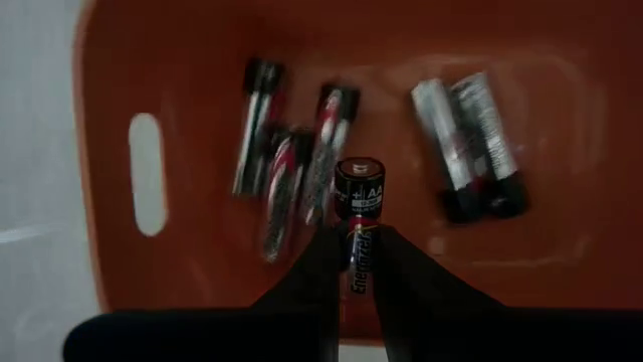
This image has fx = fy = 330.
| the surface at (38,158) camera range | 139mm |
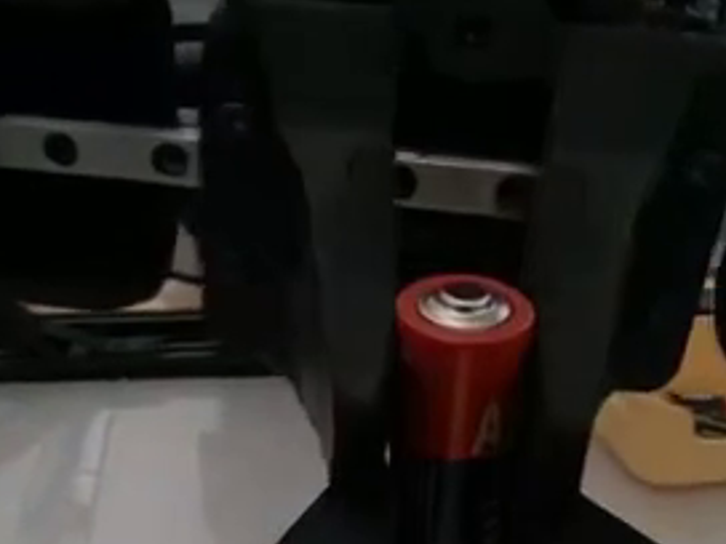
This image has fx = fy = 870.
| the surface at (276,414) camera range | 543mm |
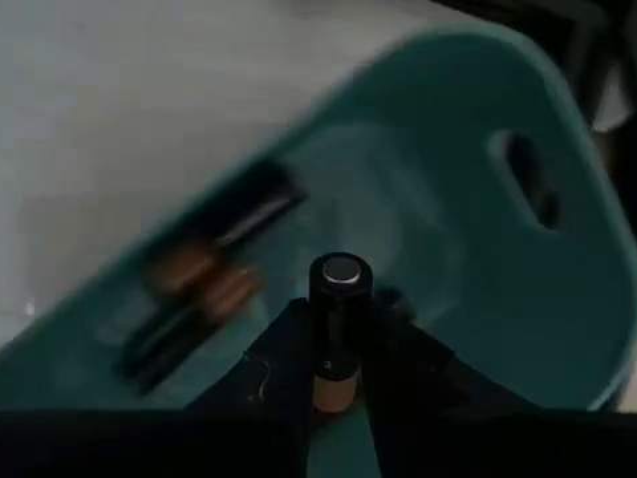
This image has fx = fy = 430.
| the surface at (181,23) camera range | 129mm |
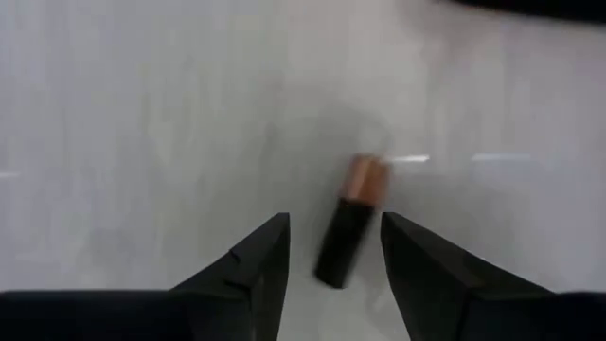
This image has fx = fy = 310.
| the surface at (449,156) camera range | 115mm |
